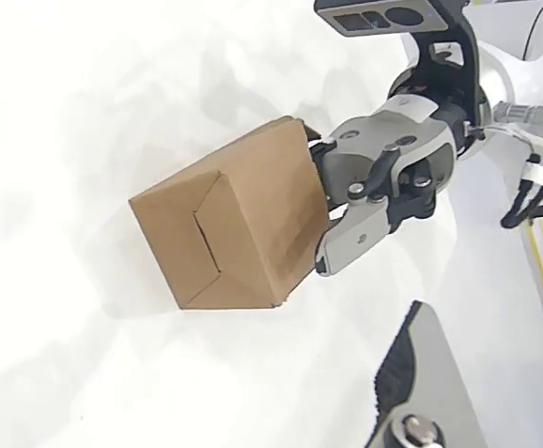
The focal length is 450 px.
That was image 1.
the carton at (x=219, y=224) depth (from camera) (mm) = 243
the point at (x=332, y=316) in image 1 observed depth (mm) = 442
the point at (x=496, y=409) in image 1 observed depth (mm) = 2510
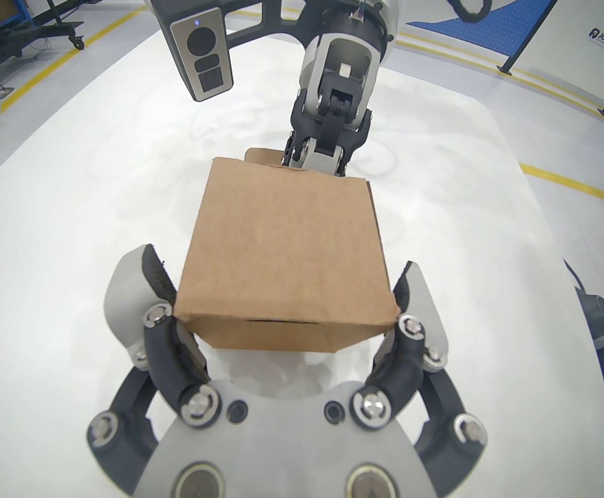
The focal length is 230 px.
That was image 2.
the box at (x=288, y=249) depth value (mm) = 93
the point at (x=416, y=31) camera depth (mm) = 1990
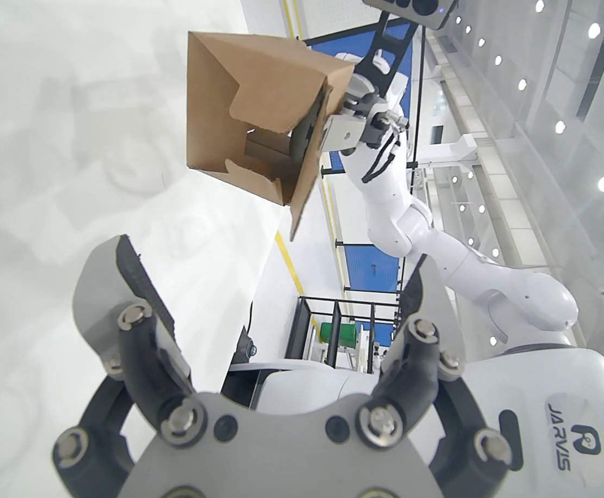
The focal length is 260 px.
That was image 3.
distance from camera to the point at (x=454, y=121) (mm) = 5411
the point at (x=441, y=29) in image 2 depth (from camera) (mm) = 1928
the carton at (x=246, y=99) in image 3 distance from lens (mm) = 135
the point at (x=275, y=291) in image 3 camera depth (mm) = 2110
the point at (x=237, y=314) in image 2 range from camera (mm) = 80
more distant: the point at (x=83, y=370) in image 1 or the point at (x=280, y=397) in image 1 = point at (x=280, y=397) in image 1
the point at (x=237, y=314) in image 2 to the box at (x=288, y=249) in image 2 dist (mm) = 32
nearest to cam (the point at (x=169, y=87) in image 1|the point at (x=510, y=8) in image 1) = point at (x=169, y=87) in image 1
